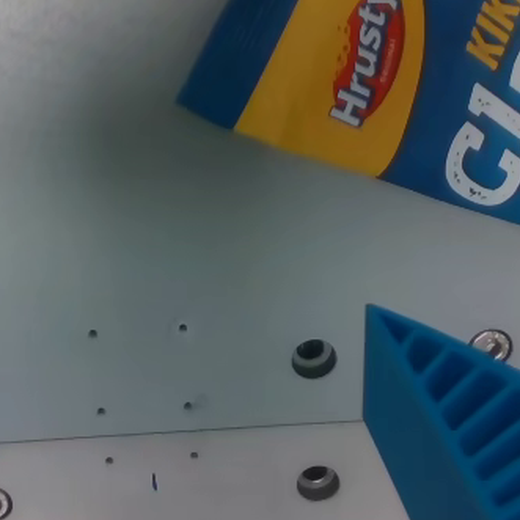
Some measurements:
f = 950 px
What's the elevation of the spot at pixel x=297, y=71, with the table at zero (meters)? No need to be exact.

0.03 m.

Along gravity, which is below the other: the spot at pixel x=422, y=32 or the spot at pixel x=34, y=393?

The spot at pixel x=34, y=393.

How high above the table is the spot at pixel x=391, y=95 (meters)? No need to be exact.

0.03 m.

